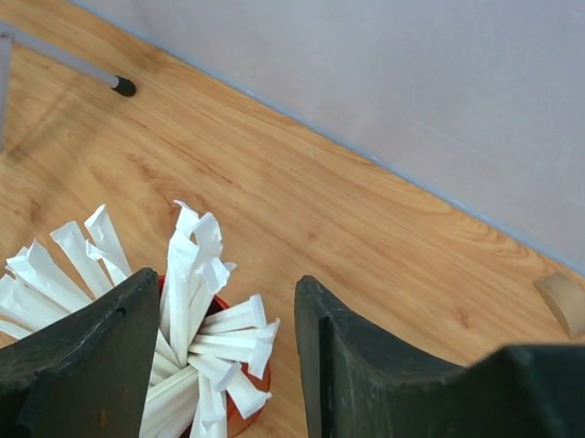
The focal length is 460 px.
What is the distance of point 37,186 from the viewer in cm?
48.0

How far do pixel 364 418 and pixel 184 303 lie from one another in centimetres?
17.3

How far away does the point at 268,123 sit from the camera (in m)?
0.49

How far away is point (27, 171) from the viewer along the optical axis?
1.600ft

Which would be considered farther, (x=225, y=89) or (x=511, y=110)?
(x=225, y=89)

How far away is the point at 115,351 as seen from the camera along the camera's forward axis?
9.5 cm

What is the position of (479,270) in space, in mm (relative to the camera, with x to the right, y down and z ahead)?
(165, 46, 423)

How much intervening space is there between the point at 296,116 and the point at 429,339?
256 millimetres

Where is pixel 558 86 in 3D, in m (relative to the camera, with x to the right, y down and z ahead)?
(0.154, -0.077, 0.283)

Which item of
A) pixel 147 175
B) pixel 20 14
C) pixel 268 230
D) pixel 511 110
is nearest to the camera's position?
pixel 511 110

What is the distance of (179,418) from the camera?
0.24 meters

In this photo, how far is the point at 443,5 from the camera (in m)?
0.28

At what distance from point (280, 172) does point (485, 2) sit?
24.9cm

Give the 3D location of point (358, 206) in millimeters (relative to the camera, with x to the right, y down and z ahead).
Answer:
(62, -12, 452)

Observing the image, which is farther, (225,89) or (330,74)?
(225,89)

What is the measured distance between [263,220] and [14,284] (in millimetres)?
263

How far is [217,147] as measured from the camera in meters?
0.49

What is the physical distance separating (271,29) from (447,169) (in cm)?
19.5

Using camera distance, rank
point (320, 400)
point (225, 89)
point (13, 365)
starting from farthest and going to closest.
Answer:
1. point (225, 89)
2. point (320, 400)
3. point (13, 365)

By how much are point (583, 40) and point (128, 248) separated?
1.279 feet

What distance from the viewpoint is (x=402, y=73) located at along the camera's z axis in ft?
1.14

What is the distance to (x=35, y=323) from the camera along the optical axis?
225mm

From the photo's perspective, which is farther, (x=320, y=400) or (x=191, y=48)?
(x=191, y=48)
